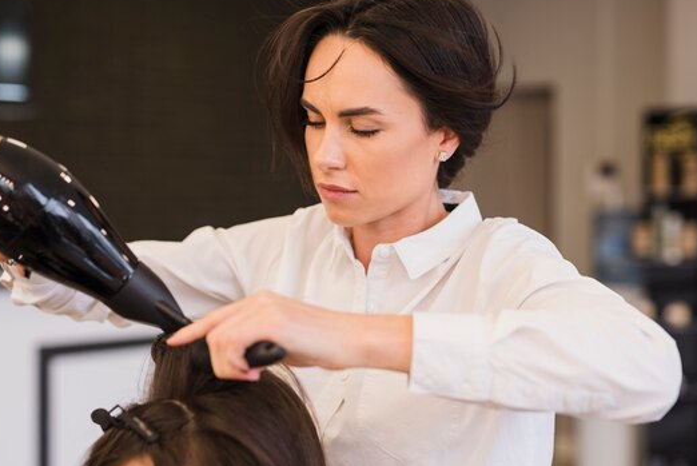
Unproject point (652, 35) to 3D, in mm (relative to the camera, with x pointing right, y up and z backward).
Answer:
(1766, 1149, -5821)

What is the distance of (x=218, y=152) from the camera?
233 inches

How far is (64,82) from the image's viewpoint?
17.4ft

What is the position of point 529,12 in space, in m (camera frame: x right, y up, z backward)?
(1.13, 1.38, -6.27)

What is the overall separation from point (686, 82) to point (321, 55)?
183 inches

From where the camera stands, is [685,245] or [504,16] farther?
[504,16]

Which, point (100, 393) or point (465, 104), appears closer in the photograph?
point (465, 104)

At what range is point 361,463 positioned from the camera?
131 cm

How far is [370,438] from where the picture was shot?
1.30m

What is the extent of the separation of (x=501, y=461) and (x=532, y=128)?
547 centimetres

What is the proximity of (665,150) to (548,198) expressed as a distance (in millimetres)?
1398

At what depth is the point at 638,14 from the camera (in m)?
5.85

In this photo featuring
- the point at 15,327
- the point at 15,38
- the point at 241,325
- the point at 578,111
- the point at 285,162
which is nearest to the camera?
the point at 241,325

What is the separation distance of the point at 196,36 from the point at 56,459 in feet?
10.8

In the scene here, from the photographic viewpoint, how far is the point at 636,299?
204 inches

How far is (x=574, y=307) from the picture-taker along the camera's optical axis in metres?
1.02

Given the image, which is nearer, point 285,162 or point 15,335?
point 285,162

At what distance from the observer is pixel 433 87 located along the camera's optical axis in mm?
1185

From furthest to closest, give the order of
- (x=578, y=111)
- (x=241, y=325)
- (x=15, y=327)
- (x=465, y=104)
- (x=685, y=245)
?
1. (x=578, y=111)
2. (x=685, y=245)
3. (x=15, y=327)
4. (x=465, y=104)
5. (x=241, y=325)

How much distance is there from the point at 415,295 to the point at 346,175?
0.25m

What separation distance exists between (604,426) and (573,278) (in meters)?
4.29

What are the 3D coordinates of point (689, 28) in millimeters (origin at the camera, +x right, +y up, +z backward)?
(1830, 1096, -5373)

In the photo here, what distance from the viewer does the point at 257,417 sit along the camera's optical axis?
1.10m
